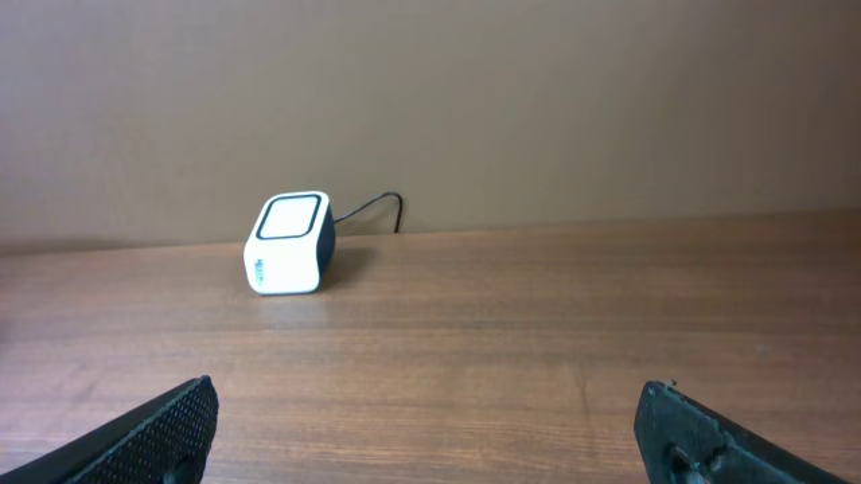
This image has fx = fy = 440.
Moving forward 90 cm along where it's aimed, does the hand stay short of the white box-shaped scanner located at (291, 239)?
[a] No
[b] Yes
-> [a] No
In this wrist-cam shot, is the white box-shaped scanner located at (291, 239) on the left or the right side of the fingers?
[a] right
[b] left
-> [b] left
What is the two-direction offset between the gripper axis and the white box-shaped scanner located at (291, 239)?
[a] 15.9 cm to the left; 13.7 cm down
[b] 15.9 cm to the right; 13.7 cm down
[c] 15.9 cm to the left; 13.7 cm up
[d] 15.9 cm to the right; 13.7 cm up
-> [a] 15.9 cm to the left; 13.7 cm down
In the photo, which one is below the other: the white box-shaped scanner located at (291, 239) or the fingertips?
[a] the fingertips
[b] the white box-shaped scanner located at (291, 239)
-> [a] the fingertips
